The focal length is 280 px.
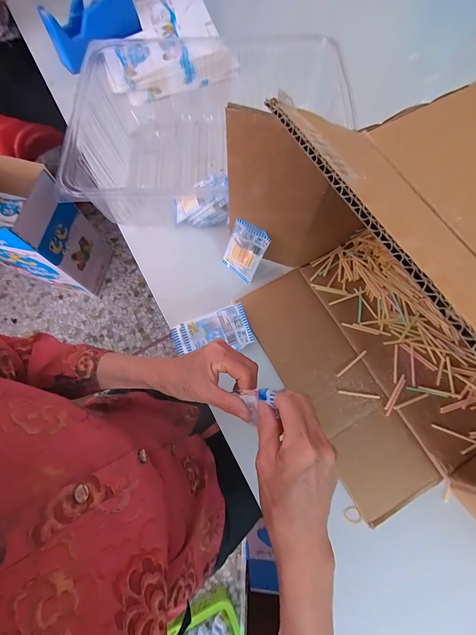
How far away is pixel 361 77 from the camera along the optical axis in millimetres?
992

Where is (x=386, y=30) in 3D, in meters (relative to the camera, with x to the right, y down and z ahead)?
(0.471, -0.912, 0.881)

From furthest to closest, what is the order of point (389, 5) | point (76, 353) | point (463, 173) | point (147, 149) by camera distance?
point (389, 5) → point (147, 149) → point (76, 353) → point (463, 173)

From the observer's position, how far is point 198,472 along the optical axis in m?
0.451

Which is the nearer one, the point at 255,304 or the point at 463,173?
the point at 463,173

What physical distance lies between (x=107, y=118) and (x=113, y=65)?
0.505 feet

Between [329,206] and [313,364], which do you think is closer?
[329,206]

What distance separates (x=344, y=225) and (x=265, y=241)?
119mm

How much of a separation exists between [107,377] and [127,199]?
1.060 feet

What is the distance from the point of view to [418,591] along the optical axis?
38.6 cm

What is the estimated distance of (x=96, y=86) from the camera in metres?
0.460

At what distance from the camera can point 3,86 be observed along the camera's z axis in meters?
0.679

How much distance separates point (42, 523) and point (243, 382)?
0.195 m

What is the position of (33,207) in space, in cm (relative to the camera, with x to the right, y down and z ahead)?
(-60.5, -32.4, 82.1)

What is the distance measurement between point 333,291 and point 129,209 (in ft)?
1.284

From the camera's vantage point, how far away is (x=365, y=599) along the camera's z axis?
0.403 m

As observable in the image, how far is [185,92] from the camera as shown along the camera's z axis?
2.024ft

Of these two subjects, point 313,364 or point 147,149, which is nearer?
point 313,364

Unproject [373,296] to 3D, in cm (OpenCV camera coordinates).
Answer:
(23.0, -3.6, 47.0)

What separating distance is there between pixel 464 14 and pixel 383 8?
10.19 inches

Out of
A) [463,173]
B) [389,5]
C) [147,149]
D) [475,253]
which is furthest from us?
[389,5]

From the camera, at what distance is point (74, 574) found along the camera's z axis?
204 millimetres

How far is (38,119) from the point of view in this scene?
31.13 inches
